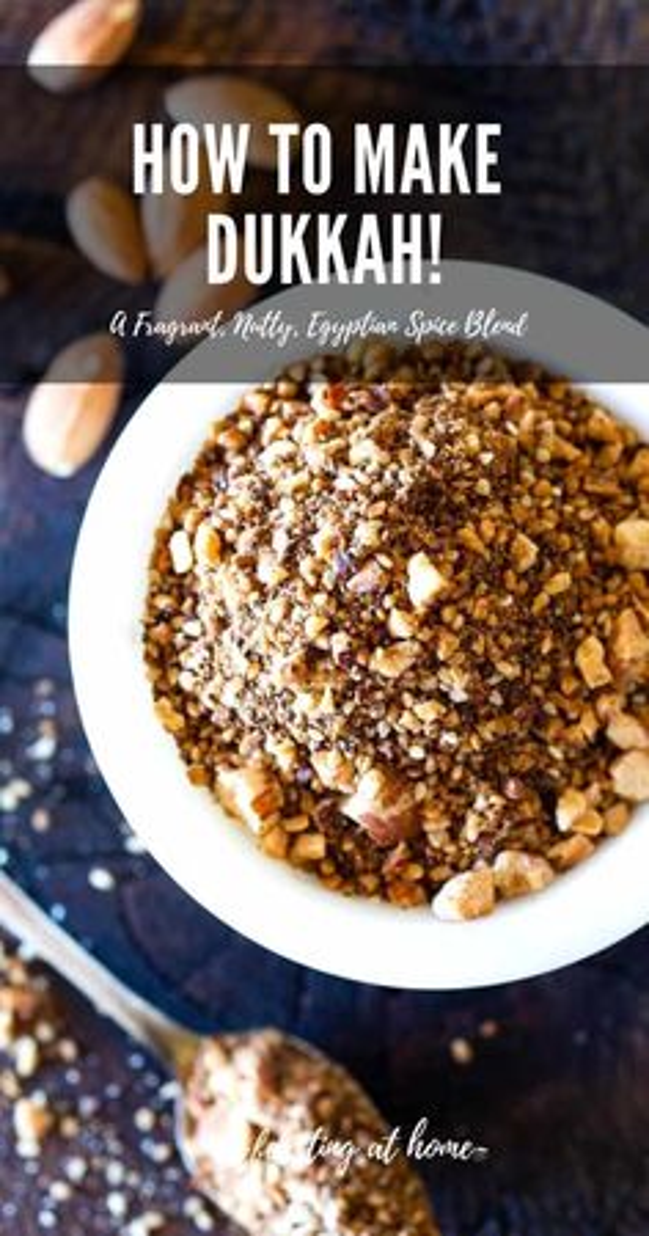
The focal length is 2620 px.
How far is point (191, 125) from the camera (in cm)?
42.1
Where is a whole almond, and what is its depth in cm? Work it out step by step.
Location: (72, 406)
Edges: (45, 469), (105, 334)
Apparent size = √((105 − 45)² + (469 − 334)²) = 148 px
True size ≈ 2.4 cm
Depth = focal length × true size / apparent size = 2620 × 2.4 / 148 = 42.5 cm
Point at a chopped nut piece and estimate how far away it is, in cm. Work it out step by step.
Location: (383, 807)
Edges: (361, 777), (411, 835)
Apparent size = √((411 − 361)² + (835 − 777)²) = 77 px
True size ≈ 1.0 cm
Depth = focal length × true size / apparent size = 2620 × 1.0 / 77 = 34.0 cm
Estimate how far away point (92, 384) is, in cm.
41.7
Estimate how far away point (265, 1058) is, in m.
0.406
